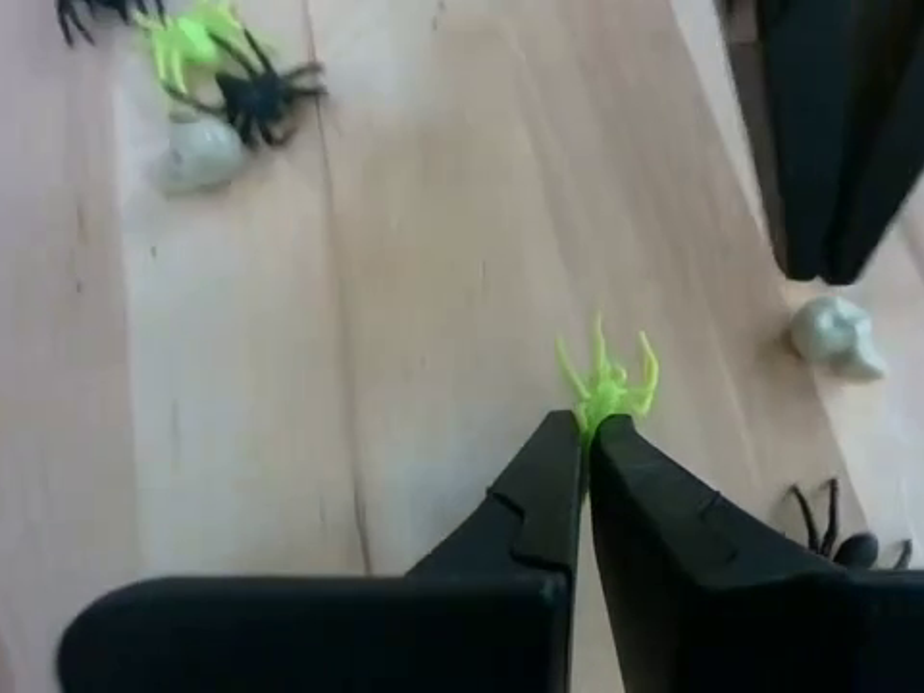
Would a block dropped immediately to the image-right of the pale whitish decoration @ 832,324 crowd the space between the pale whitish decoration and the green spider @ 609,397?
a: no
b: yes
a
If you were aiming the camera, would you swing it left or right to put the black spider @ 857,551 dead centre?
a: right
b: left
a
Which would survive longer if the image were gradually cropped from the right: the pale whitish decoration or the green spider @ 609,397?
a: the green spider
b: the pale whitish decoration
a
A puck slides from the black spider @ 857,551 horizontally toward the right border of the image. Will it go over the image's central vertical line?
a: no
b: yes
a
